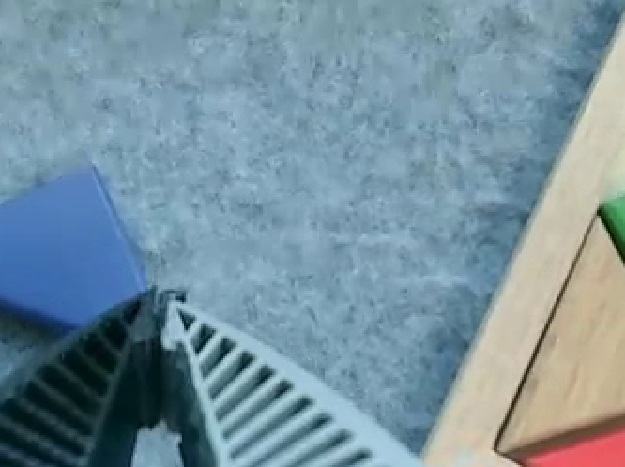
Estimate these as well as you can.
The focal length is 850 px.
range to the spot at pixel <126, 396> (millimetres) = 112
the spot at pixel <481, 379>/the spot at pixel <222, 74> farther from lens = spot at pixel <222, 74>
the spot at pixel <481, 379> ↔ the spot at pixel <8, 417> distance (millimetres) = 91
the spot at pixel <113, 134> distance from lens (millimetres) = 186
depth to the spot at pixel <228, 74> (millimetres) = 191
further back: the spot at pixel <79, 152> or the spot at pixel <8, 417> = spot at pixel <79, 152>
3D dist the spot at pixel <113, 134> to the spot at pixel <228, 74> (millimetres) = 30
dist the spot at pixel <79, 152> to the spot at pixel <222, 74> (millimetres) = 37
